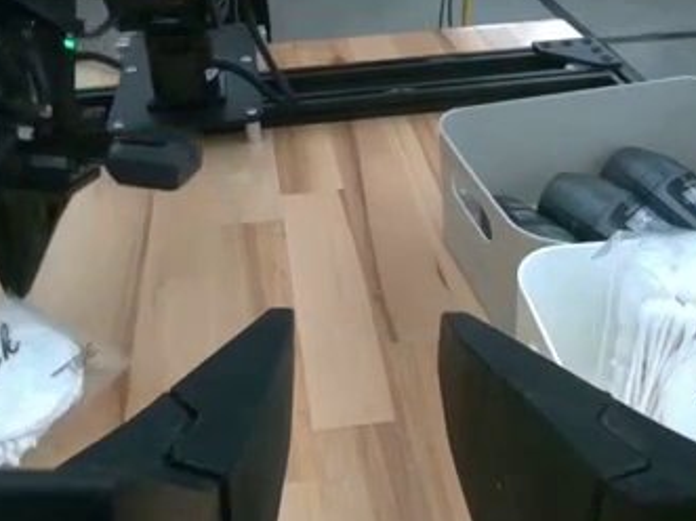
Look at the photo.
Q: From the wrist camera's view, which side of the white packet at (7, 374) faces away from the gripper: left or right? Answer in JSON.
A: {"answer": "left"}
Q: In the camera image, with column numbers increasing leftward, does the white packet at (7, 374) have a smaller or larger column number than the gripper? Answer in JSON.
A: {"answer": "larger"}
